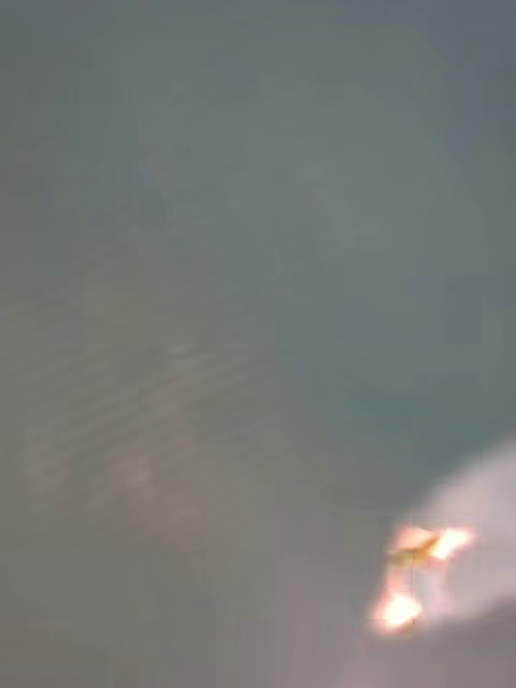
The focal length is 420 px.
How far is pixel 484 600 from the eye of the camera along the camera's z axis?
39.5 cm

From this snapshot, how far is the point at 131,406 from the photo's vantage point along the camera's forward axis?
0.403m
